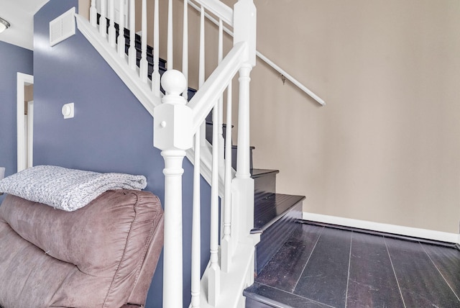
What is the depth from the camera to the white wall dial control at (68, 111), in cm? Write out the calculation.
Edge pixels: (67, 103), (67, 118)
Real size parallel to the image plane ≈ 10.5 cm
Apparent size = 118 − 103 = 15 px
Focal length ≈ 230 px
Distance = focal length × real size / apparent size = 230 × 10.5 / 15 = 161.0 cm
